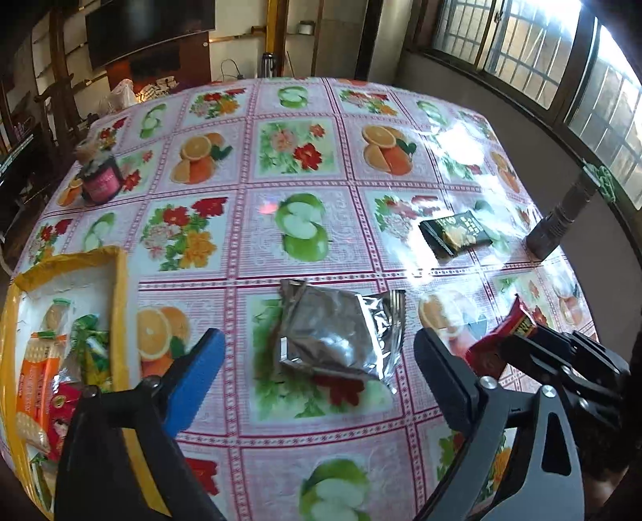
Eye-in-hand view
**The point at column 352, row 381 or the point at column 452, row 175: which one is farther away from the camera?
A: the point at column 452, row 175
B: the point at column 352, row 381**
A

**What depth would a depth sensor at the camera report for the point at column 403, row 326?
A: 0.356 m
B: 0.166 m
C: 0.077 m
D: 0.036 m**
B

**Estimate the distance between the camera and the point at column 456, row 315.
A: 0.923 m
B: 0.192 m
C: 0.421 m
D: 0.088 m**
B

